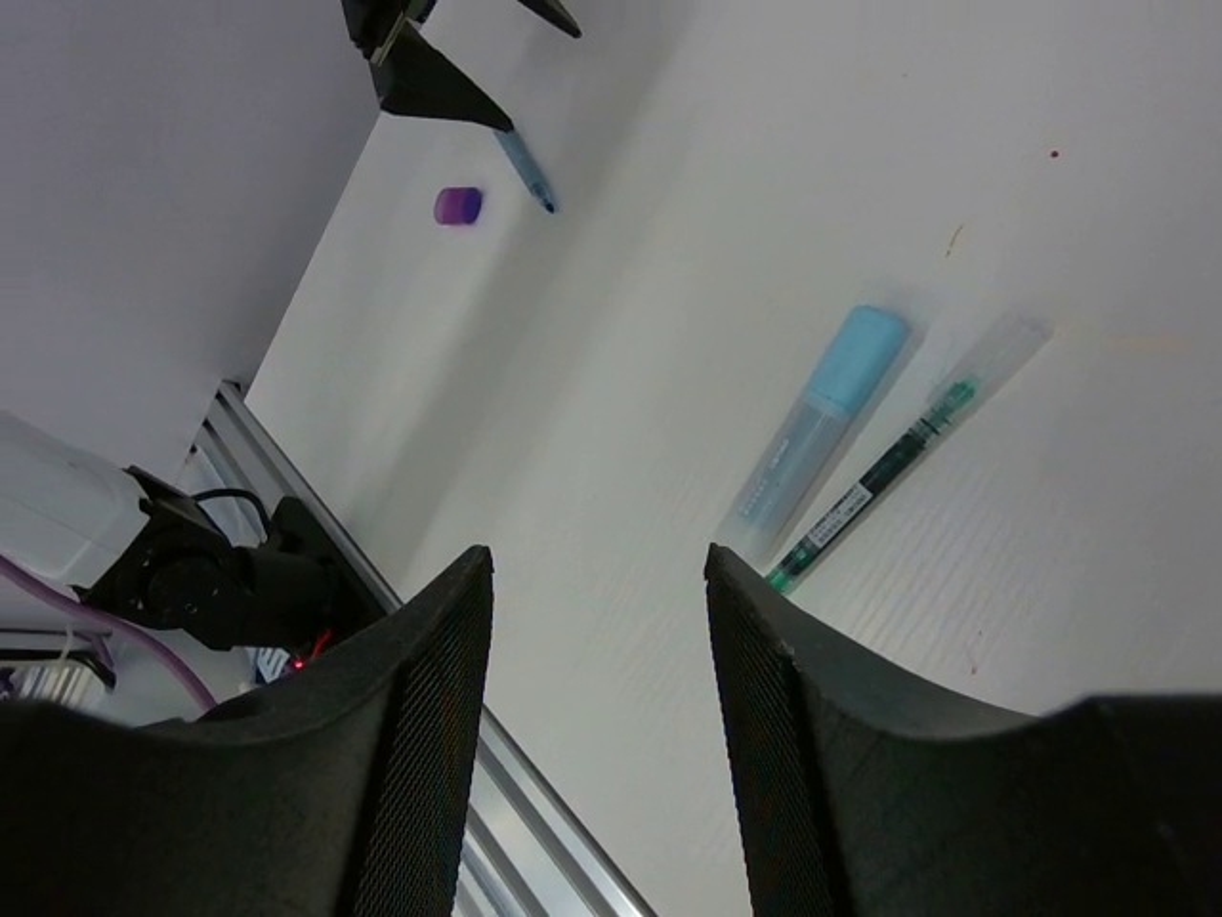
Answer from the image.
If the wrist rolled 180 degrees so the camera is upside down, would the purple cap @ 455,209 show up to the right or left of the small pale-blue pen cap @ 871,335?
=> right
If the two vertical halves of the frame changed places, would the small pale-blue pen cap @ 871,335 be found to the right of the centre line?
=> no
If a lamp at the camera lit two equally pale objects, which would get less light, the purple cap @ 455,209 or the small pale-blue pen cap @ 871,335?
=> the purple cap
